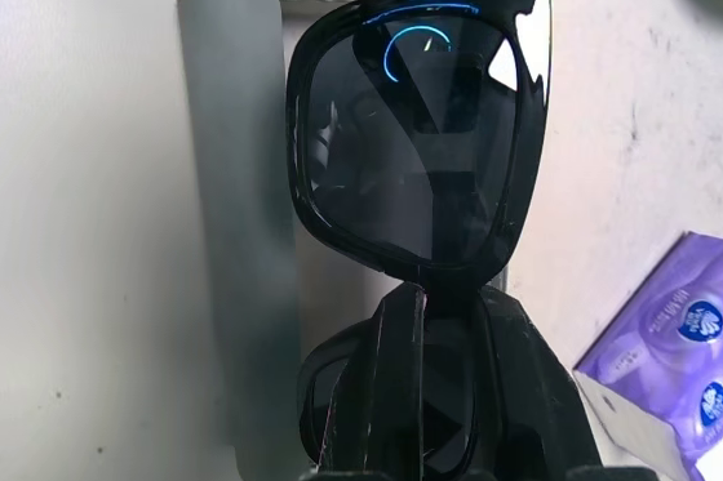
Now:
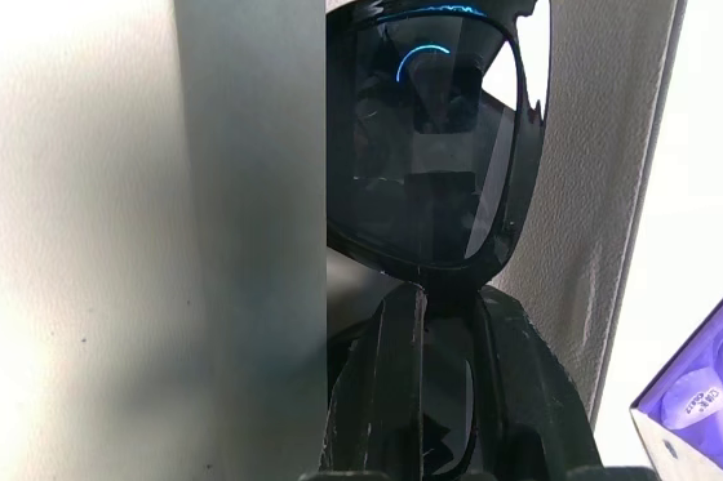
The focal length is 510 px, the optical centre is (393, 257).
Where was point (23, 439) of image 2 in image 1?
[83, 372]
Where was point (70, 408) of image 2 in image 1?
[114, 350]
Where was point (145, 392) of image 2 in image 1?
[167, 340]
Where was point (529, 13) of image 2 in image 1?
moved
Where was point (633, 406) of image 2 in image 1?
[575, 368]
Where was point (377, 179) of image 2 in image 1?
moved
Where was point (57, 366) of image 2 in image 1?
[106, 318]
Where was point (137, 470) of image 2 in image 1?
[163, 402]
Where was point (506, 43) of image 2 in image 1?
moved
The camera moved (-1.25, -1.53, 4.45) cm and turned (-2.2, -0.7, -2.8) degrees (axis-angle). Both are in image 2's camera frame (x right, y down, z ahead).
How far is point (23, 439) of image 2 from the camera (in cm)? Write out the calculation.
In image 1: (83, 372)
Lens distortion: small
Corrected for the turn = (83, 372) rotated by (2.2, 0.7, 2.8) degrees = (89, 336)
Shift in y = 336 - 439 = -103 px
Pixels from centre = 336 - 257 = 79 px
Depth = (focal length × move down - pixels from centre × move ahead) / shift = (510 × (-1.53) - 79 × 4.45) / (-103) = (-780.3 - 351.55) / (-103) = -1131.85 / (-103) = 11.0 cm
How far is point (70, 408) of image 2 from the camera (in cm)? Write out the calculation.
In image 1: (114, 350)
Lens distortion: small
Corrected for the turn = (114, 350) rotated by (2.2, 0.7, 2.8) degrees = (120, 316)
Shift in y = 316 - 408 = -92 px
Pixels from centre = 316 - 257 = 59 px
Depth = (focal length × move down - pixels from centre × move ahead) / shift = (510 × (-1.53) - 59 × 4.45) / (-92) = (-780.3 - 262.55) / (-92) = -1042.85 / (-92) = 11.3 cm
